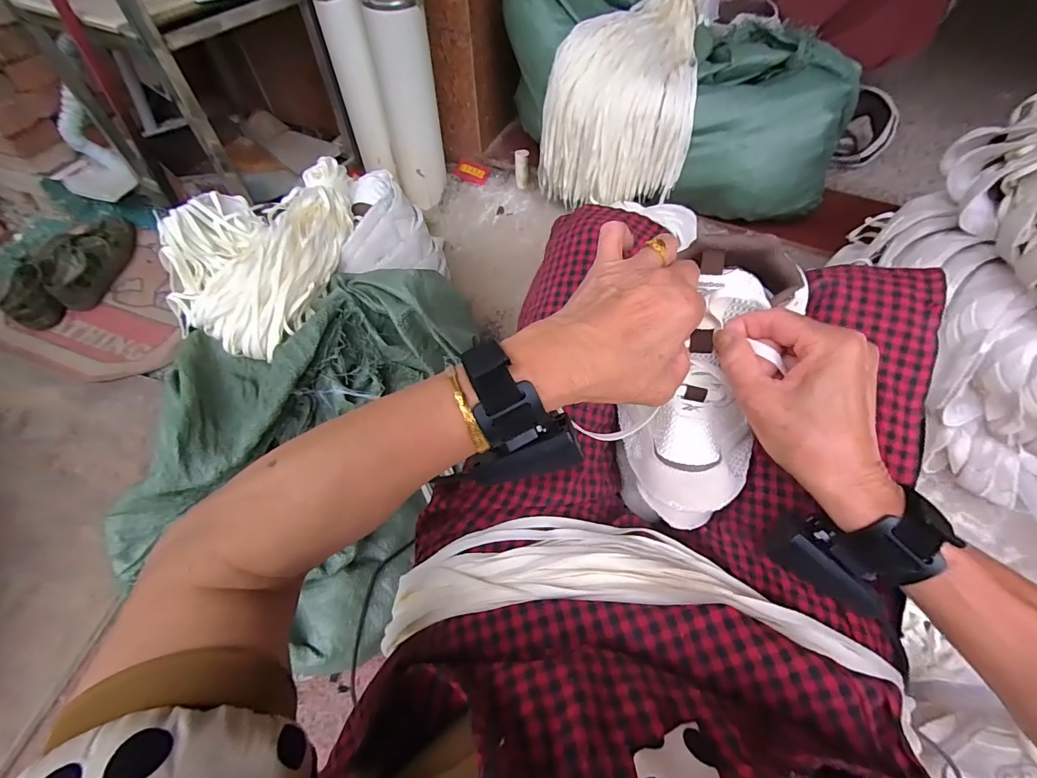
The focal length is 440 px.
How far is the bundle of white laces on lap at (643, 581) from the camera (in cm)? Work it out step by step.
Edges: (382, 644), (905, 679)
Physical size ≈ 36.8 cm
Size in pixels = sqrt((905 - 382)^2 + (679 - 644)^2) = 524 px
Distance from the camera = focal length * physical size / size in pixels = 440 * 36.8 / 524 = 30.9 cm
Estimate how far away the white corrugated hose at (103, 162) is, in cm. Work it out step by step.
Edges: (61, 87), (137, 186)
Physical size ≈ 29.7 cm
Size in pixels = sqrt((137 - 61)^2 + (186 - 87)^2) = 125 px
Distance from the camera = focal length * physical size / size in pixels = 440 * 29.7 / 125 = 104.5 cm
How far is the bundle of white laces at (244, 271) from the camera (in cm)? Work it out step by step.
Edges: (180, 324), (344, 168)
Physical size ≈ 34.5 cm
Size in pixels = sqrt((344 - 180)^2 + (324 - 168)^2) = 226 px
Distance from the camera = focal length * physical size / size in pixels = 440 * 34.5 / 226 = 67.2 cm
